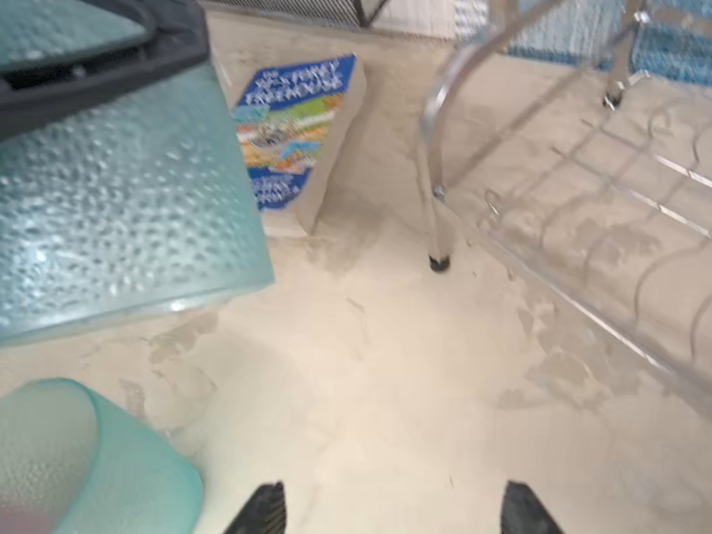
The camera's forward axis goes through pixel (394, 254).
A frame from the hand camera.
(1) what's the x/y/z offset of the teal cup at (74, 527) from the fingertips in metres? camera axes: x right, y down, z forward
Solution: -0.133, 0.056, 0.097
